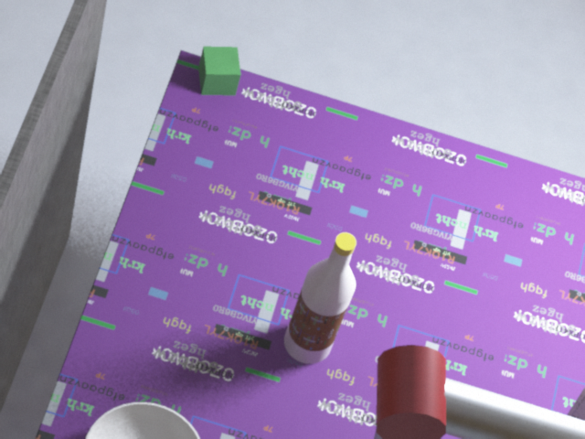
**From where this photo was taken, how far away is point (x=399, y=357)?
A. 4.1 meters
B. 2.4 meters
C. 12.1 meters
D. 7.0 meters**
B

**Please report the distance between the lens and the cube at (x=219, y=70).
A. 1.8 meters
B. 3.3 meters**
B

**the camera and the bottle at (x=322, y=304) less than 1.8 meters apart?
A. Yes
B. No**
B

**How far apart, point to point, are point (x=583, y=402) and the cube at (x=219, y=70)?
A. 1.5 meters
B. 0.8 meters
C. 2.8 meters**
B

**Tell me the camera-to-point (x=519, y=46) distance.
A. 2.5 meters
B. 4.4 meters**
B

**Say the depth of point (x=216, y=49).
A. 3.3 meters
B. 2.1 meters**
A

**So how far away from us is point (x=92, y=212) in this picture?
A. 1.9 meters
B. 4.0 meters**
B

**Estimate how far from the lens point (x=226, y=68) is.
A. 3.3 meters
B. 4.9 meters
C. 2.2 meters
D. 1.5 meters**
A

